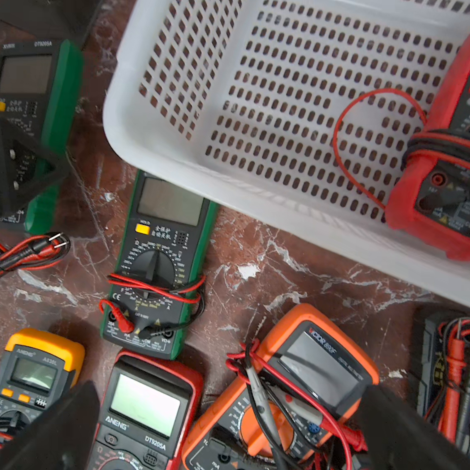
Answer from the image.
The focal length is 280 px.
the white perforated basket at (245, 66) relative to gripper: Right: 1.7 cm, up: 10.5 cm and forward: 27.0 cm.
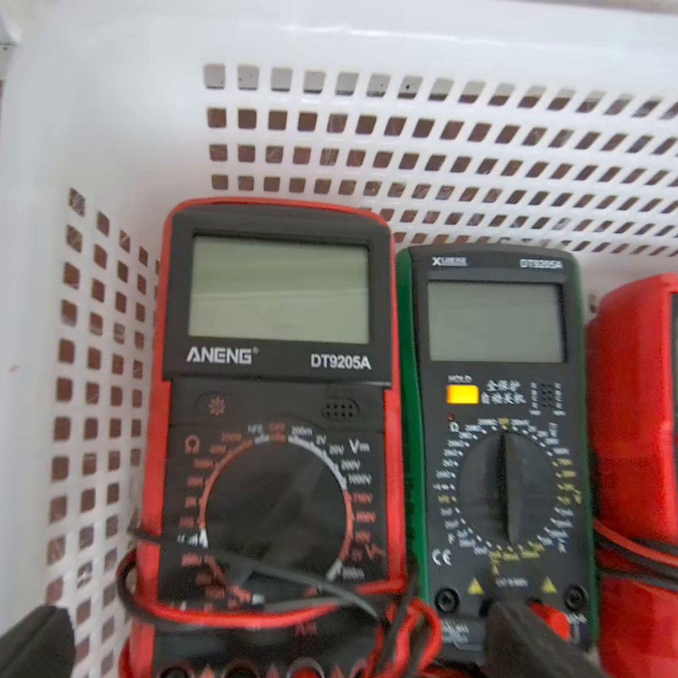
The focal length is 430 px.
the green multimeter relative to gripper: Right: 9.7 cm, up: 2.4 cm and forward: 12.4 cm.
